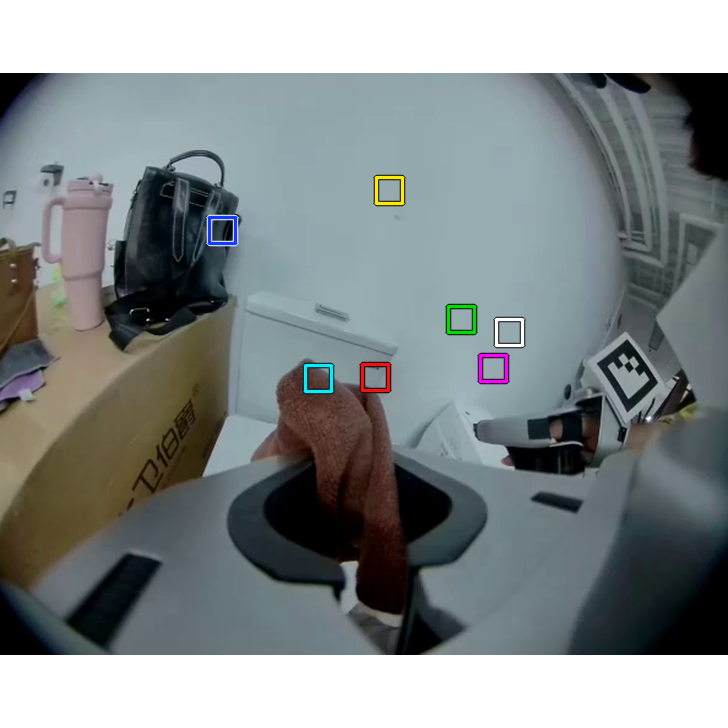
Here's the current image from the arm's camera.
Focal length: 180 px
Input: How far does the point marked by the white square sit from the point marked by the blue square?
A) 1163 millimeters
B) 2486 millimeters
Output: A)
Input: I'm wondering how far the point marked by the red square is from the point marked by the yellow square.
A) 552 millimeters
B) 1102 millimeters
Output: A)
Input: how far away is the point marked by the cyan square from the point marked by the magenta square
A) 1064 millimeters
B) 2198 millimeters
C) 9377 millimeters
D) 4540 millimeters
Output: A)
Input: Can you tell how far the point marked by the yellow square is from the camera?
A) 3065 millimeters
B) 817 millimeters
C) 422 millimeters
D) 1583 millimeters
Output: C)
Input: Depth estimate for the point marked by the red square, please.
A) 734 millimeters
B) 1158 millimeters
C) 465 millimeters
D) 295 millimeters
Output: C)
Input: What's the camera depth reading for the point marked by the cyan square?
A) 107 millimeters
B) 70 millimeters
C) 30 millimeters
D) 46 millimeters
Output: B)
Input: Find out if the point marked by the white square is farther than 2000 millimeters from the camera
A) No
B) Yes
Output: A)
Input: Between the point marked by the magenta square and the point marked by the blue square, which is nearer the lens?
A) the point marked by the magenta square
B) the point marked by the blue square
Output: B)
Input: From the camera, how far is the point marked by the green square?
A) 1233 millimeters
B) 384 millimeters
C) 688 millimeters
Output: C)
